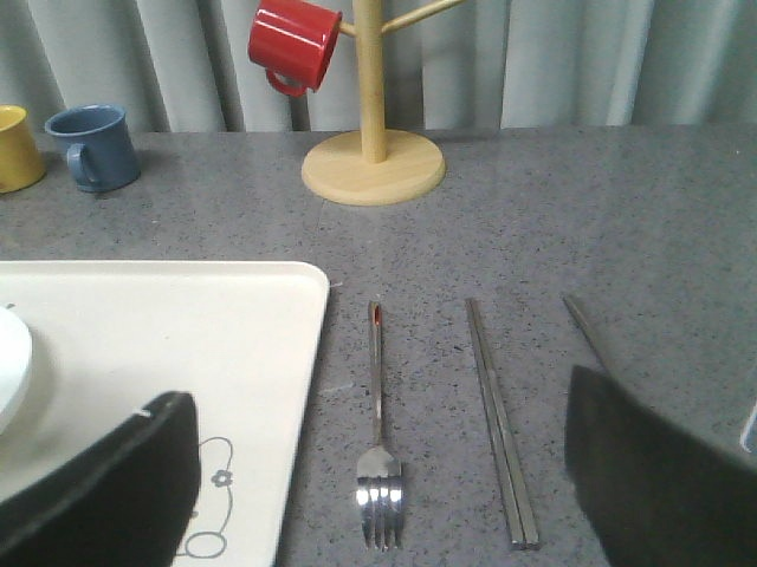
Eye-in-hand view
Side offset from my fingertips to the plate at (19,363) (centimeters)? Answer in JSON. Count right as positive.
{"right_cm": -24.2}
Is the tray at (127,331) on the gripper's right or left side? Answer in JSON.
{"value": "left"}
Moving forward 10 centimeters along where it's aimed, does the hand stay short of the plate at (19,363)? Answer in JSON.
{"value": true}
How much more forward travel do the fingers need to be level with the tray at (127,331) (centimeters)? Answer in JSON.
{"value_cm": 28.4}
